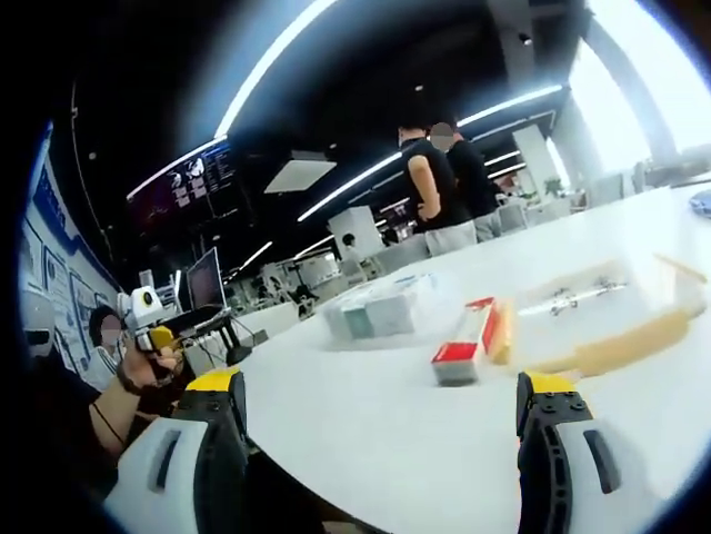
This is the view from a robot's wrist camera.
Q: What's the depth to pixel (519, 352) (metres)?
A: Around 0.164 metres.
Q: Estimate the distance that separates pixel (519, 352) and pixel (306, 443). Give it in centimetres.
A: roughly 20.5 centimetres
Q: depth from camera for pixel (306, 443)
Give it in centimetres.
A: The depth is 16.5 centimetres.
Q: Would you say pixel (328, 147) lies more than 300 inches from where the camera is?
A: no
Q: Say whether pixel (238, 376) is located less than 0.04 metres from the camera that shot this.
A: no
